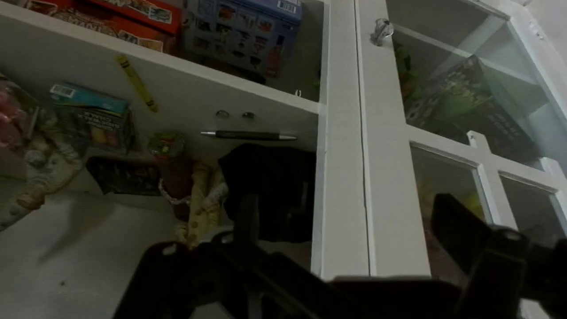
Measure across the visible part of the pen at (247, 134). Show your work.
Actual size ~ 13.6 cm
Edges: (200, 133), (296, 137)
Size in the image = sqrt((296 - 200)**2 + (137 - 133)**2) = 96 px
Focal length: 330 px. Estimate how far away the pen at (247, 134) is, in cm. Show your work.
Depth = focal length * actual size / size in the image = 330 * 13.6 / 96 = 46.8 cm
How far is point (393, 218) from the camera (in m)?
0.310
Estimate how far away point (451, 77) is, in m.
0.644
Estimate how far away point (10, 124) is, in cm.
43.9
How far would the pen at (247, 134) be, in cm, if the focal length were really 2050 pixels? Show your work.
Depth = focal length * actual size / size in the image = 2050 * 13.6 / 96 = 290.4 cm
